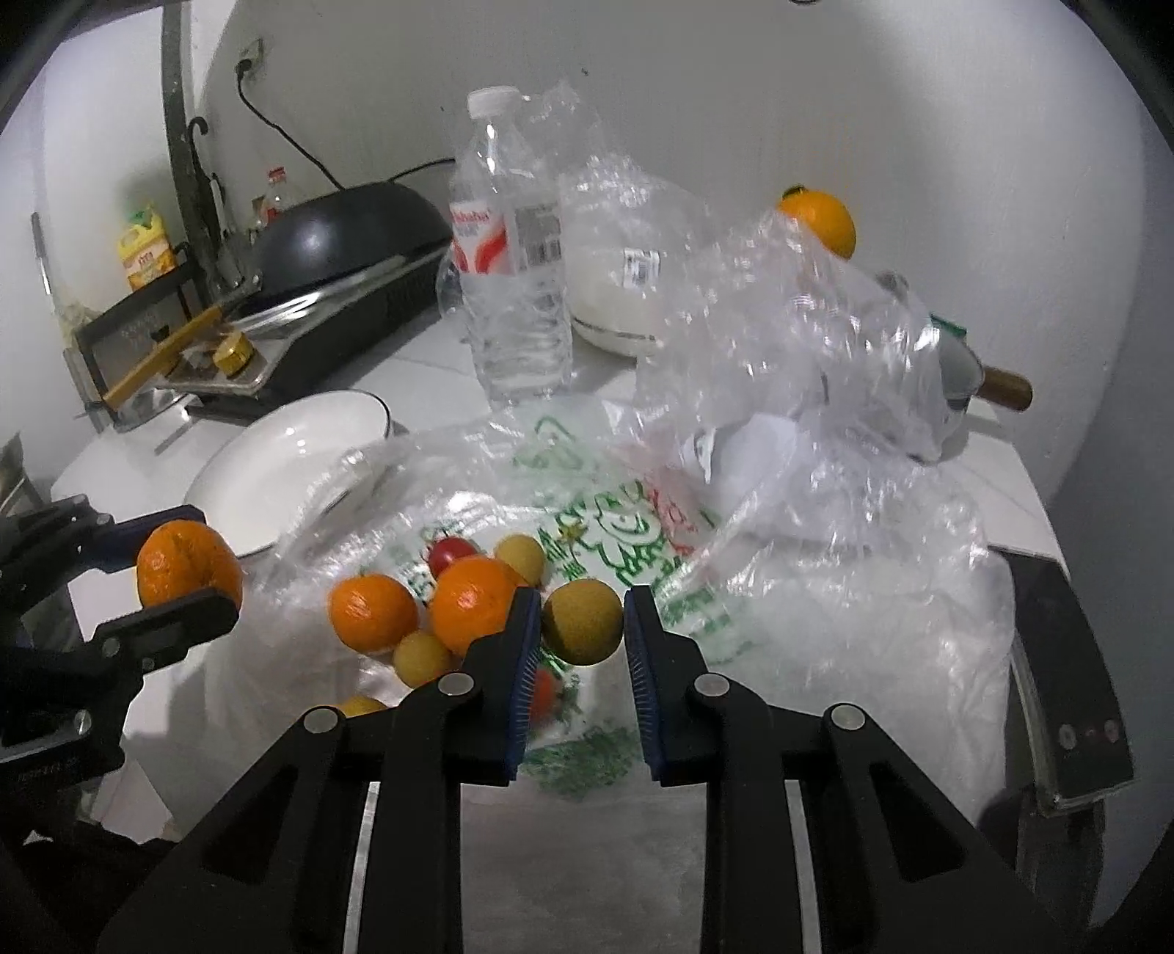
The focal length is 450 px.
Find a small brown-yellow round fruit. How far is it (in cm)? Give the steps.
Location: (580, 614)
Opposite edges: (582, 579), (582, 665)
Span in pixels = 665 − 579 = 86 px
Actual span ≈ 2.4 cm
Distance = focal length × actual span / span in pixels = 450 × 2.4 / 86 = 12.6 cm
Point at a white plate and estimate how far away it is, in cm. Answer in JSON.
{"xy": [250, 492], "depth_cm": 27.3}
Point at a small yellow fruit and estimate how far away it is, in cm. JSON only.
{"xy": [422, 657], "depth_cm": 16.0}
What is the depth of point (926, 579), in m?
0.129
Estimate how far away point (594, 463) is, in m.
0.245
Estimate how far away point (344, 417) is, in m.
0.311
